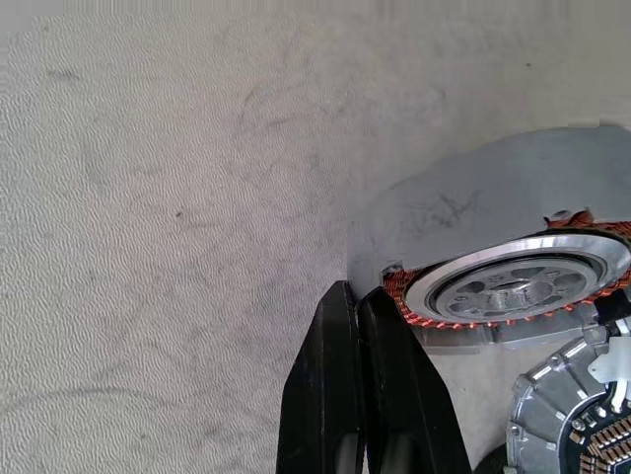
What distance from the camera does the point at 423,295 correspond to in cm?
10.0

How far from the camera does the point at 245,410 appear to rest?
0.451ft

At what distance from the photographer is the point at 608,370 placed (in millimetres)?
120

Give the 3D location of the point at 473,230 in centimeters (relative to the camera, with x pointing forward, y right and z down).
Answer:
(6.8, 2.9, -0.1)

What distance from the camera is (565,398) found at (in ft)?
0.42

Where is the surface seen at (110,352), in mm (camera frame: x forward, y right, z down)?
(121, -63, 36)

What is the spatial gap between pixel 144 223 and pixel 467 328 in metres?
0.11

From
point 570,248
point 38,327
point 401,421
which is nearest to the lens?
point 401,421

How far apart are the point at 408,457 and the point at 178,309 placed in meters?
0.09

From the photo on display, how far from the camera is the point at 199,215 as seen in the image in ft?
0.42

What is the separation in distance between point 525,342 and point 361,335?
0.08 meters

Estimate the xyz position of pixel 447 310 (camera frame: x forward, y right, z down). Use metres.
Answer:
(0.114, 0.040, 0.022)

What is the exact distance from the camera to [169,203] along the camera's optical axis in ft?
0.41

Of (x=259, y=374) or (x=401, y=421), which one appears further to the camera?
(x=259, y=374)

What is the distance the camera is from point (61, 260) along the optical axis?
0.12 m

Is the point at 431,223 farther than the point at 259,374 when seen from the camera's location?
No

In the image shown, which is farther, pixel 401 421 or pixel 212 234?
pixel 212 234

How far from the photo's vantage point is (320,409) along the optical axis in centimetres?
6.2

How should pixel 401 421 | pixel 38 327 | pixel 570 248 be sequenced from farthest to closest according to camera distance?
pixel 38 327
pixel 570 248
pixel 401 421

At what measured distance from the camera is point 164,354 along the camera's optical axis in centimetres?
12.6

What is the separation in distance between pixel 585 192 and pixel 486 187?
1.5cm

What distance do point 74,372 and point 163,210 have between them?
5.7cm

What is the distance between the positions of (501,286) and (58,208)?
0.13 meters
